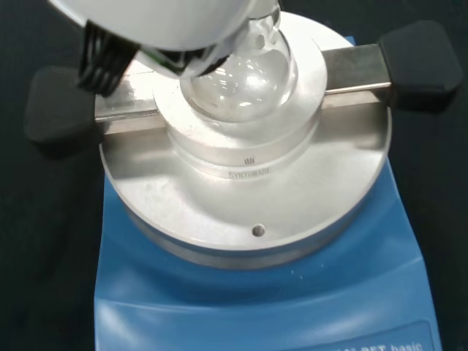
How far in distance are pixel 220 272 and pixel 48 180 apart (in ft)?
0.505

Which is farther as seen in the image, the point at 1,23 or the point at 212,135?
the point at 1,23

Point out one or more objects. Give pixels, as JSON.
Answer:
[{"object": "glass flask", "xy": [241, 80]}]

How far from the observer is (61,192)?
305 mm

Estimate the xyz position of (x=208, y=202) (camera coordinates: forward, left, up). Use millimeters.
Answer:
(210, 13, -12)

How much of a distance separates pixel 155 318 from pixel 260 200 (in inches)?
3.03

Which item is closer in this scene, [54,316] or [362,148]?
[362,148]

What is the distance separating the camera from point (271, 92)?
0.190 meters

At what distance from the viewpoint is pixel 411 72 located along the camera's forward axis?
21.0 centimetres

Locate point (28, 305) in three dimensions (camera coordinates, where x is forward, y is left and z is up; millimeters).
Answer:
(272, 125, -79)

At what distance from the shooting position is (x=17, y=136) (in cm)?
32.6

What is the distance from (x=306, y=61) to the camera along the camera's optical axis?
0.209 meters

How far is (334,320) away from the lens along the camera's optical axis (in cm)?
21.4

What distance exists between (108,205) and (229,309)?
0.087m

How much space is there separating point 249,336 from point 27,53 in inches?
11.41

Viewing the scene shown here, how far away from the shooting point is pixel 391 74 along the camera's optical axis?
210mm

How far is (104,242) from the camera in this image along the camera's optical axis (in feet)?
0.784

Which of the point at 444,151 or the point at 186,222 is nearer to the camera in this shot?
the point at 186,222
